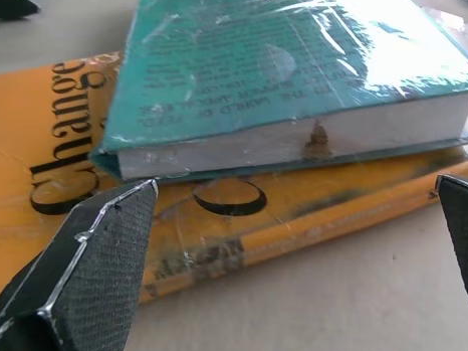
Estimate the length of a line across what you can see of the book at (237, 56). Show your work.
Real span ≈ 15.3 cm
Edges: (123, 68), (446, 35)
Apparent span = √((446 − 123)² + (68 − 35)²) = 325 px
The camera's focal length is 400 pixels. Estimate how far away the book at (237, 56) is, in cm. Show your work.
Depth = focal length × real span / apparent span = 400 × 15.3 / 325 = 18.8 cm
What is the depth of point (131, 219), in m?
0.083
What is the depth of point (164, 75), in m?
0.181
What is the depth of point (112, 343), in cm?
7.2
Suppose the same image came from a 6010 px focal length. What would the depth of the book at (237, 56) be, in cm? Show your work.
Depth = focal length × real span / apparent span = 6010 × 15.3 / 325 = 282.9 cm
